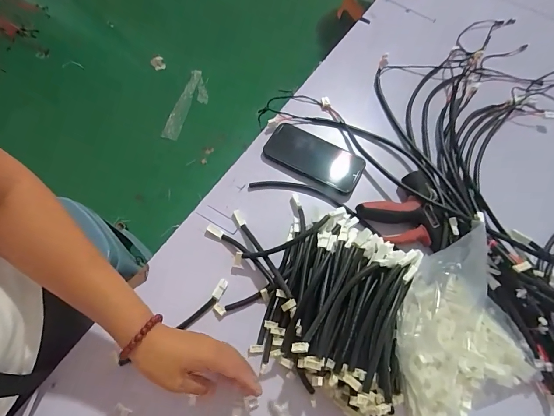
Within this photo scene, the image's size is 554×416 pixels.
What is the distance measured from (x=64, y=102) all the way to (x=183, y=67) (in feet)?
2.13

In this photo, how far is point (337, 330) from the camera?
0.40 m

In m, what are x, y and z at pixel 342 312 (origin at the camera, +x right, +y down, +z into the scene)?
(0.081, 0.127, 0.404)

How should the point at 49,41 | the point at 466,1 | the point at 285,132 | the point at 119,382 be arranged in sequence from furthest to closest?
the point at 49,41 > the point at 466,1 > the point at 285,132 > the point at 119,382

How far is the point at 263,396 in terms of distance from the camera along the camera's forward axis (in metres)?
0.42

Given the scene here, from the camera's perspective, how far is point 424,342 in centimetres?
43.1

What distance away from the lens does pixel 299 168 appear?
1.841 ft

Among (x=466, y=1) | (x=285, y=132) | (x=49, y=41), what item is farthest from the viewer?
(x=49, y=41)

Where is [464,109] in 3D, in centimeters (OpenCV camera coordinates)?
(36.2, -19.0, 64.1)

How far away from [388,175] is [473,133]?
211 millimetres

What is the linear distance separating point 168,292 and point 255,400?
18.8 cm

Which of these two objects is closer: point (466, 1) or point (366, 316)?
point (366, 316)

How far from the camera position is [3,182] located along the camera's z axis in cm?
31.2

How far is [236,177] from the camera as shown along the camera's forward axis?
549mm

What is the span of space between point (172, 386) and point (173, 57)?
69.66 inches

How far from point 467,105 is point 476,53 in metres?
0.14

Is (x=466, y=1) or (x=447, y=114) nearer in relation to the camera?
(x=447, y=114)

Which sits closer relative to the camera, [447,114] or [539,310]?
[539,310]

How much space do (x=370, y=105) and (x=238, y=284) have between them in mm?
483

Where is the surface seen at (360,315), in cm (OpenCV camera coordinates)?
(10.3, 13.2, 40.5)

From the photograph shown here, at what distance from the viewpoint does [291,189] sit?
54.4 cm

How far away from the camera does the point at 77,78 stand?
5.686ft

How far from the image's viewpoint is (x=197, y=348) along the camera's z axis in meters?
0.37
